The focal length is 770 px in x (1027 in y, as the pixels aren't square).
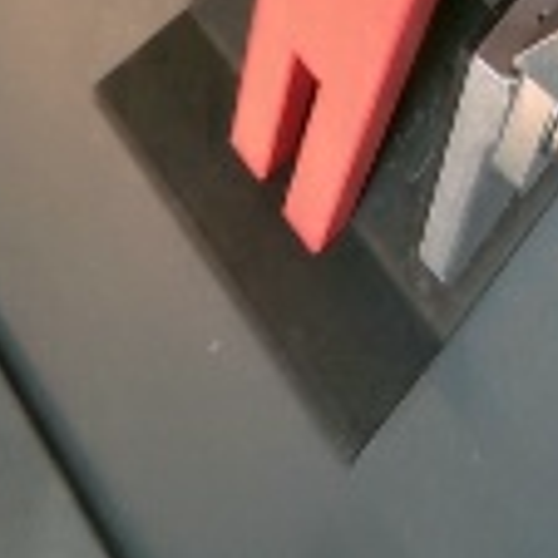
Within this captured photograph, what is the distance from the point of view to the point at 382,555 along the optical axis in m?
0.264

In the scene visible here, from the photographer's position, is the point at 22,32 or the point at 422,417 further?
the point at 22,32

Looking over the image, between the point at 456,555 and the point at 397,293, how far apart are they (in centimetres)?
6.6

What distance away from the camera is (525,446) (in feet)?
0.775

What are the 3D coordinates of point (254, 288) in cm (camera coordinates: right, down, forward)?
(-0.8, 0.2, 23.2)

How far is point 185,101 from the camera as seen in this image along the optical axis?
0.248m

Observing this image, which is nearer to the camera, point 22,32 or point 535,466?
point 535,466

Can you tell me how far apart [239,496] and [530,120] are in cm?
20.7

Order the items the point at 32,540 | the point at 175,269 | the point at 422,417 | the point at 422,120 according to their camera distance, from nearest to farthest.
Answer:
1. the point at 422,120
2. the point at 422,417
3. the point at 175,269
4. the point at 32,540

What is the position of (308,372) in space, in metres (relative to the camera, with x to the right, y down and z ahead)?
(0.008, 0.020, 0.226)

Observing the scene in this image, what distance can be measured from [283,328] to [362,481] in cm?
5.8

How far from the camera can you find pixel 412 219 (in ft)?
0.767

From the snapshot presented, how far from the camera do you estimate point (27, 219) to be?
0.320m

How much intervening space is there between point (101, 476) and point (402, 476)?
13.0cm

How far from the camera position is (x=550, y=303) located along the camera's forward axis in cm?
22.6

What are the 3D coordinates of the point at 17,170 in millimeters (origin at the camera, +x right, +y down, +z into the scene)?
(-111, -34, 318)

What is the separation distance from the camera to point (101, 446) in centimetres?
31.8

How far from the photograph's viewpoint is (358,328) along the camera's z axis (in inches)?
9.16

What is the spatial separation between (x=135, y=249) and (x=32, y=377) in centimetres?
7.6

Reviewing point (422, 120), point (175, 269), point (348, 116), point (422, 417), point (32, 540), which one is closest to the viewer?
point (348, 116)

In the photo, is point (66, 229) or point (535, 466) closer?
point (535, 466)

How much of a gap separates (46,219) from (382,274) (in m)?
0.149

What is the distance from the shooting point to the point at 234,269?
233 mm
